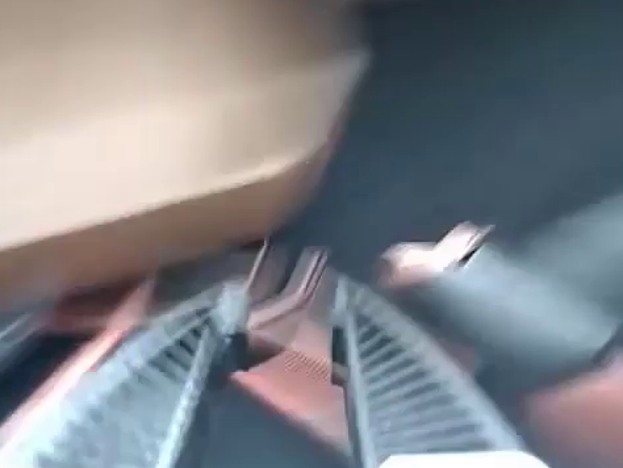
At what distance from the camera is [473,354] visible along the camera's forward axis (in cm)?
20.1

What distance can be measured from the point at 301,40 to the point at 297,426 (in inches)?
6.66

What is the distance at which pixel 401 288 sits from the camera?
0.676ft

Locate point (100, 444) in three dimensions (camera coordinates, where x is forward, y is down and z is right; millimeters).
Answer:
(84, 29, -30)

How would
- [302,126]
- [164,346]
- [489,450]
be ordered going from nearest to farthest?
[489,450], [164,346], [302,126]

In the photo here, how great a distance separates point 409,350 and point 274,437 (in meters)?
0.086

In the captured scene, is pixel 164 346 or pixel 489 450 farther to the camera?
pixel 164 346

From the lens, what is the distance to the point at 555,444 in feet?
0.627

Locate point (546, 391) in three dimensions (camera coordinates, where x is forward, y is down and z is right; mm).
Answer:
(199, 52, 78)

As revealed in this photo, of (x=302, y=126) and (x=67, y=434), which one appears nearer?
(x=67, y=434)

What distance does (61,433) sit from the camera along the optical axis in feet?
0.275

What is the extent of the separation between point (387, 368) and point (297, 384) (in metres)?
0.089

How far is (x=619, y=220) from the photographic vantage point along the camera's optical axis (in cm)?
24.6

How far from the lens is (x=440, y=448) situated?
0.277 ft

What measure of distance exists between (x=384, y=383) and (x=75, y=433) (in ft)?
0.152

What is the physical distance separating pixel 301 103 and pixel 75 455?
189mm

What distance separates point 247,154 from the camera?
23.1 cm

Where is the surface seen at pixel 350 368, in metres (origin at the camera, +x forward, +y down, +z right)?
(0.099, 0.022, 0.006)

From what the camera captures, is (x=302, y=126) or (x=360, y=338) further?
(x=302, y=126)

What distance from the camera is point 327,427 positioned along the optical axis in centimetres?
17.8

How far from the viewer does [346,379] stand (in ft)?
0.323

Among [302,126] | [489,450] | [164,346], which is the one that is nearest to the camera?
[489,450]
